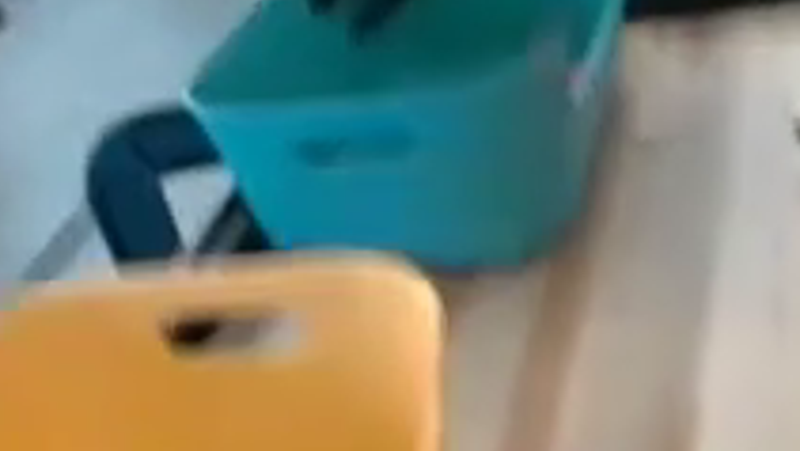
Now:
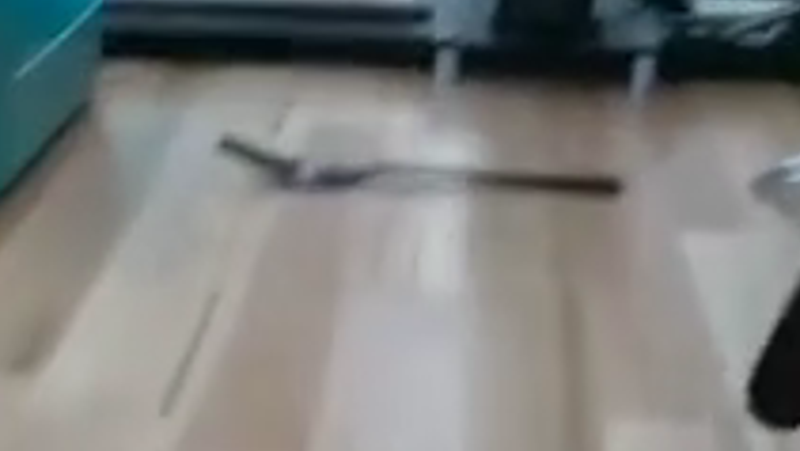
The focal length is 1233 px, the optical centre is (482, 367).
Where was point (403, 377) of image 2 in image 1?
out of view
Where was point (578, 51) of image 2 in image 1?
out of view
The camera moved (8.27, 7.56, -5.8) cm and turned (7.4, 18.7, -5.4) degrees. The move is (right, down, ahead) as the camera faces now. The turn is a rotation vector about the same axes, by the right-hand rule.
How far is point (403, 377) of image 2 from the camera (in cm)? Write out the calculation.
Match in image 1: out of view, so can't triangulate
Estimated depth ≈ 40.3 cm
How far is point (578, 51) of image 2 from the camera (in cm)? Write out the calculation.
Match in image 1: out of view, so can't triangulate
Estimated depth ≈ 67.1 cm
